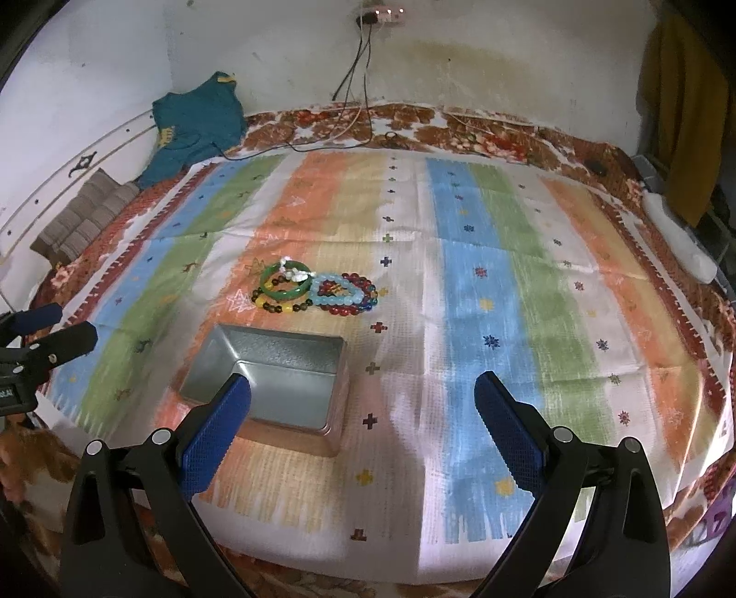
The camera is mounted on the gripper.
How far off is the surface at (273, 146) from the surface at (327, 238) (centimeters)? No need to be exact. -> 56 cm
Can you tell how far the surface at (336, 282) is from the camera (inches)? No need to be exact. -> 15 in
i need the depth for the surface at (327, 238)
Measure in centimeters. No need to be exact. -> 45 cm
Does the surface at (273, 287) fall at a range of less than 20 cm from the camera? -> no
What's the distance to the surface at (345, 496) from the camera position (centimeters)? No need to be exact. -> 20 cm
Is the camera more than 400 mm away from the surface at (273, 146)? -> yes
